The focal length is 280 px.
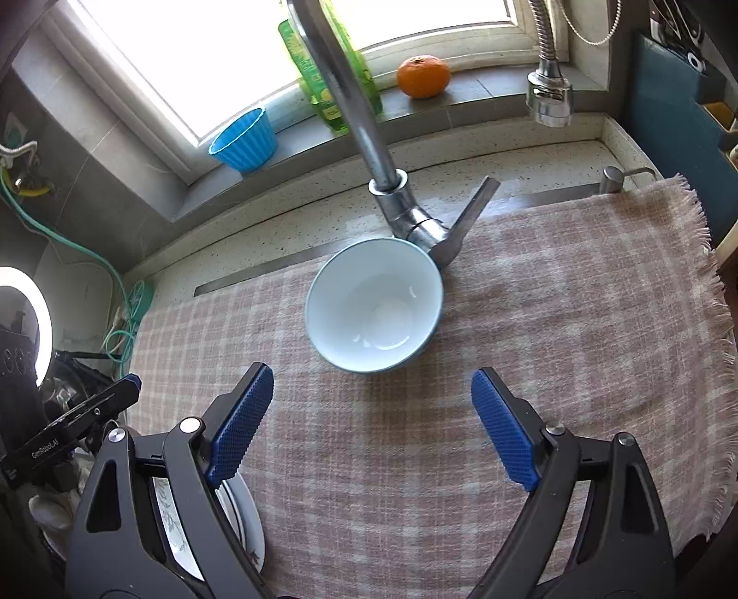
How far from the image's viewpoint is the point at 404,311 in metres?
0.23

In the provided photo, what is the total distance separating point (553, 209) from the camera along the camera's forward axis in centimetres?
24.7

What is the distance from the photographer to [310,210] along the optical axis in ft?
1.40

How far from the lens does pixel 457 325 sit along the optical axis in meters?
0.24

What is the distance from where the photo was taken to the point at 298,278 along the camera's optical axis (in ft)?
1.08

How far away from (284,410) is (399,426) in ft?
0.39

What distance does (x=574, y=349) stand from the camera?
0.19 m

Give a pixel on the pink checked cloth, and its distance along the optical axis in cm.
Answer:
(554, 332), 20.4 cm

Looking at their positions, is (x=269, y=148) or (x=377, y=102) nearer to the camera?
(x=377, y=102)

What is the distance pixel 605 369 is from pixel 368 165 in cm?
26.7

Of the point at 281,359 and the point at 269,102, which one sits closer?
the point at 281,359

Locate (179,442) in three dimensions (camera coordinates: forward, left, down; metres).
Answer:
(0.058, 0.054, 0.043)

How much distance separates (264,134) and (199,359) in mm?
339

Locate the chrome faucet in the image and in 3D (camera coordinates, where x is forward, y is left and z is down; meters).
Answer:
(369, 138), at (0.193, 0.000, -0.115)

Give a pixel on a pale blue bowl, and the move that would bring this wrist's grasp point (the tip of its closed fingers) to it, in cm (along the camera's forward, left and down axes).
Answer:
[374,307], offset (12.0, -0.3, -2.3)

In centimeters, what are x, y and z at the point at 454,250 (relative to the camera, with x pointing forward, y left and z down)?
(24.7, -7.6, -3.7)

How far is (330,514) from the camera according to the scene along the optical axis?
0.20 metres

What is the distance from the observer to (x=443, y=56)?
0.33 m

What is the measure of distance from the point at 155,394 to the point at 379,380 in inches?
15.38

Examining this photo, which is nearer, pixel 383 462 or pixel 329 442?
pixel 383 462
